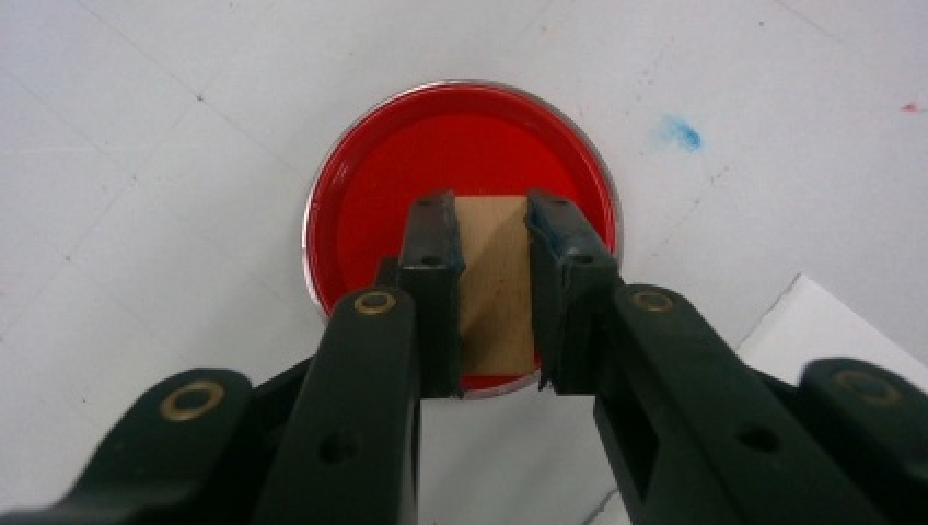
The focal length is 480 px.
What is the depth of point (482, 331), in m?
0.102
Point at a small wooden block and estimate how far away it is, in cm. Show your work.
Location: (495, 281)
Endpoints: (492, 198), (500, 392)
Size in pixels = √((500 − 492)² + (392 − 198)²) = 194 px
Real size ≈ 4.3 cm
Distance = focal length × real size / size in pixels = 480 × 4.3 / 194 = 10.6 cm
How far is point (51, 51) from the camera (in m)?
0.144
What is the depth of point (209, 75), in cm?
14.0
